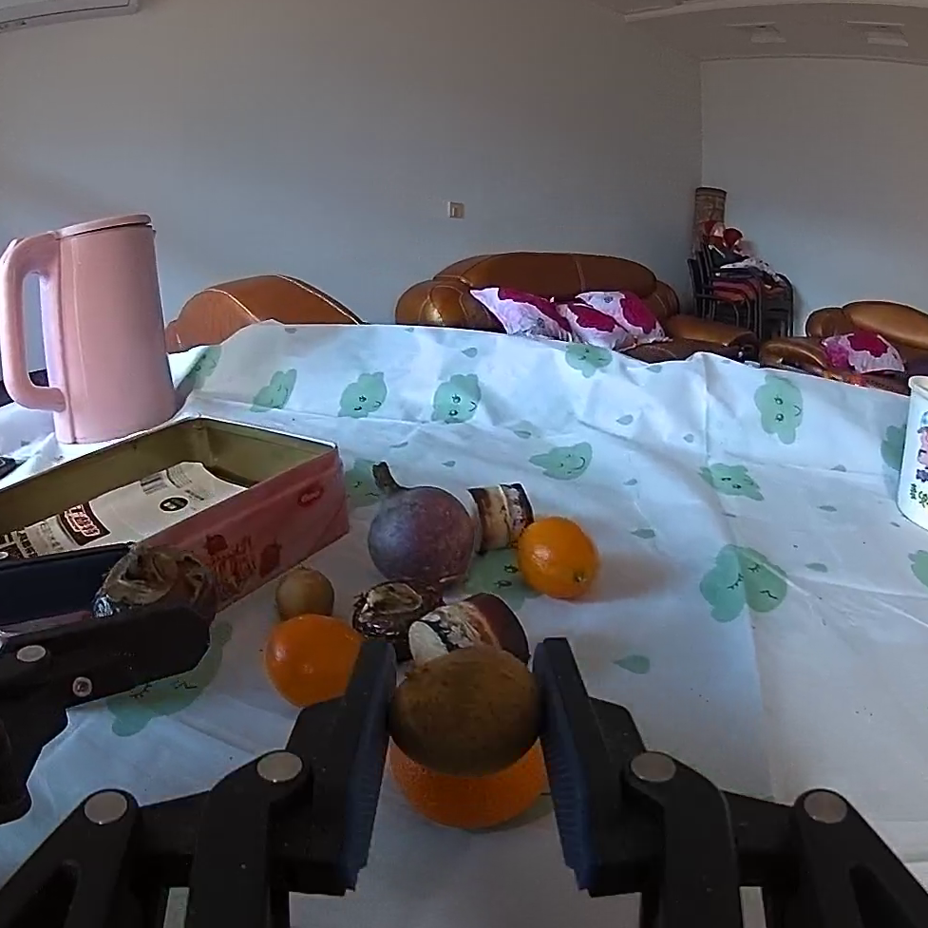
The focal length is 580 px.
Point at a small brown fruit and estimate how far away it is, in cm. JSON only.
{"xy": [303, 593], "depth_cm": 23.3}
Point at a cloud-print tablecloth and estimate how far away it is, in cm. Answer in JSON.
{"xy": [880, 659], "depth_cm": 20.3}
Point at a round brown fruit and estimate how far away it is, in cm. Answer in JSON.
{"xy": [467, 711], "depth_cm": 9.6}
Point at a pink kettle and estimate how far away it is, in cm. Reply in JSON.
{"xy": [102, 336], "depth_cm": 45.9}
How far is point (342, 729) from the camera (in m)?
0.088
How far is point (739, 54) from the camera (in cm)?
319.9
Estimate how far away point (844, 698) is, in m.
0.186
